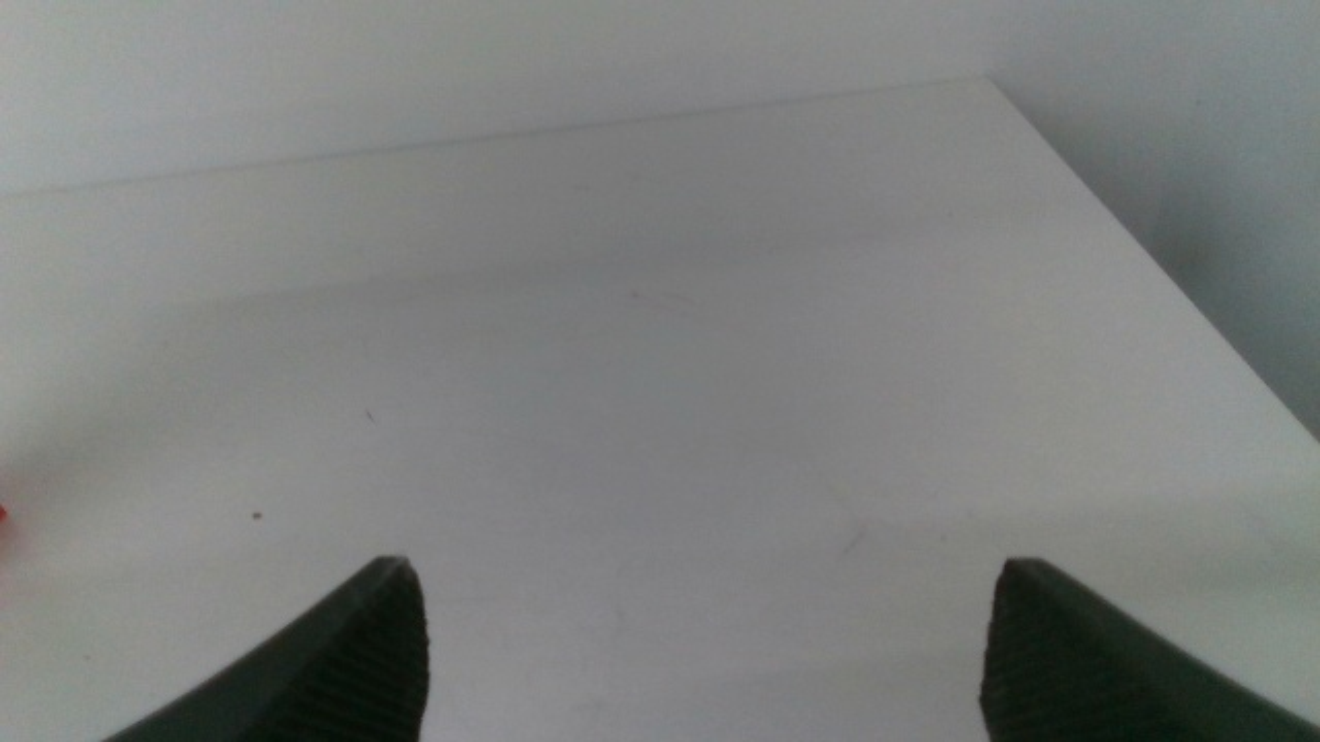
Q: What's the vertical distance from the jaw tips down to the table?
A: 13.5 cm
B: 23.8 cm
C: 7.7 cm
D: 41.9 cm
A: A: 13.5 cm
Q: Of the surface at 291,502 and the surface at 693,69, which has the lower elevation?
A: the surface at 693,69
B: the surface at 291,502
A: B: the surface at 291,502
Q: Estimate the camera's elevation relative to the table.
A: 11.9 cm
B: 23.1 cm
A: B: 23.1 cm
